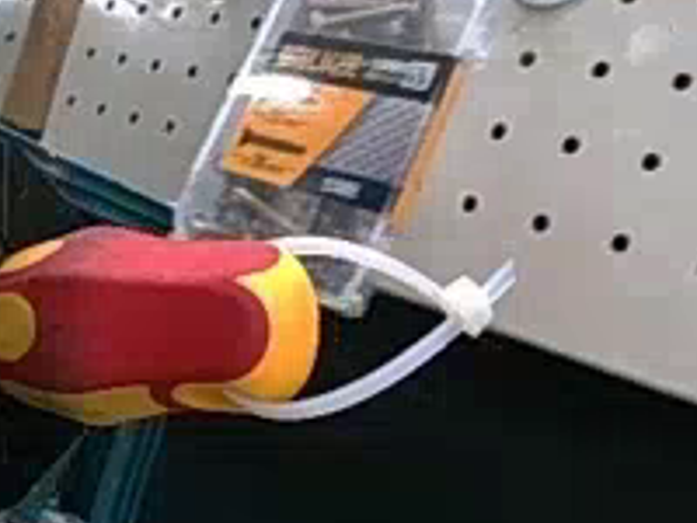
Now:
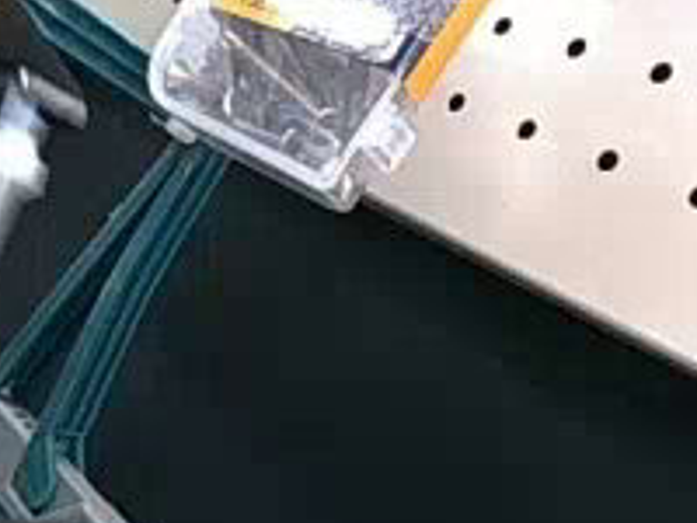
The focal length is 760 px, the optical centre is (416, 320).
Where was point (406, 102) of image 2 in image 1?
[392, 232]
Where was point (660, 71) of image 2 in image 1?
[570, 144]
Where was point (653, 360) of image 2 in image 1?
[604, 379]
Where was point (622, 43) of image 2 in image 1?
[534, 124]
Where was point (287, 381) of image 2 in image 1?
[301, 445]
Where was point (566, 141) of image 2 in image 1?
[503, 210]
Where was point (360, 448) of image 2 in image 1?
[376, 490]
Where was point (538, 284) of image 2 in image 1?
[501, 331]
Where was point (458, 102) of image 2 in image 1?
hidden
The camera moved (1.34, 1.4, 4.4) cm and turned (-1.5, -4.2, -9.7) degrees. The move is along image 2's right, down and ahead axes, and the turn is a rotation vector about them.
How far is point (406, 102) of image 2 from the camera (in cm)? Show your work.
Match in image 1: (392, 232)
Lens distortion: small
With the camera's turn undone = (392, 232) rotated by (1.5, 4.2, 9.7) degrees = (464, 214)
Parallax in y = 214 − 102 = 112 px
Pixels from centre = 214 − 320 = -106 px
Depth = (focal length × move down − pixels from centre × move ahead) / parallax = (760 × 1.4 − (-106) × 4.4) / 112 = (1064 − (-466.4)) / 112 = 1530.4 / 112 = 13.7 cm
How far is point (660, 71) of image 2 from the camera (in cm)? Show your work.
Match in image 1: (570, 144)
Lens distortion: small
With the camera's turn undone = (570, 144) rotated by (1.5, 4.2, 9.7) degrees = (660, 153)
Parallax in y = 153 − 71 = 82 px
Pixels from centre = 153 − 320 = -167 px
Depth = (focal length × move down − pixels from centre × move ahead) / parallax = (760 × 1.4 − (-167) × 4.4) / 82 = (1064 − (-734.8)) / 82 = 1798.8 / 82 = 21.9 cm
